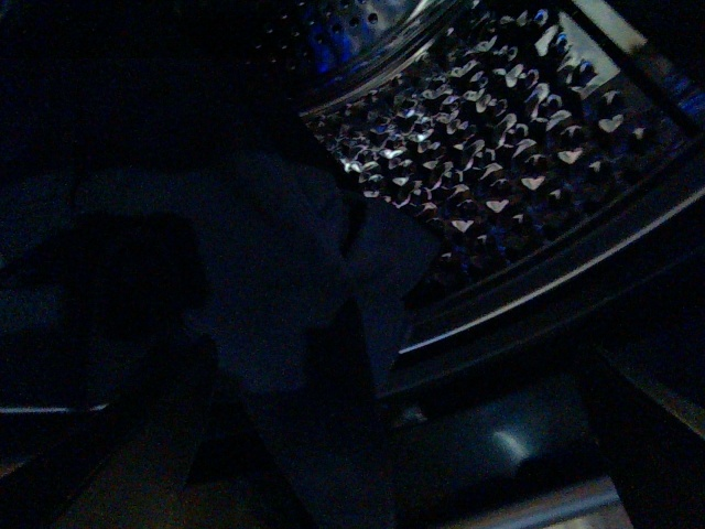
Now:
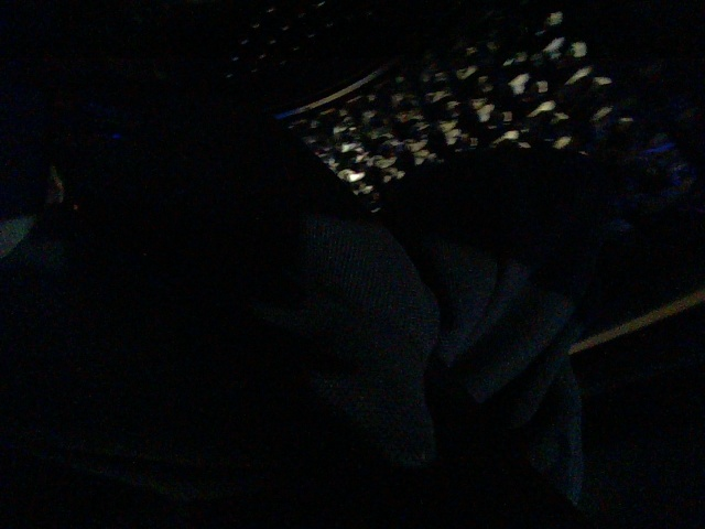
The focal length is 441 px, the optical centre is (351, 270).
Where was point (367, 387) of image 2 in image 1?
on the gripper
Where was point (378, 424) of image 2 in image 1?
on the gripper
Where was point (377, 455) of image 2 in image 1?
on the gripper
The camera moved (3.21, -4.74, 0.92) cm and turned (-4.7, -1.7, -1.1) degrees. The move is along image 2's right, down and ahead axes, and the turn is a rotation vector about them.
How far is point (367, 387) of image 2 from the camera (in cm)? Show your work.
In image 1: it moves with the camera, so can't triangulate
Estimated depth ≈ 6.6 cm
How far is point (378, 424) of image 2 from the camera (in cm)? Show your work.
In image 1: it moves with the camera, so can't triangulate
Estimated depth ≈ 6.3 cm
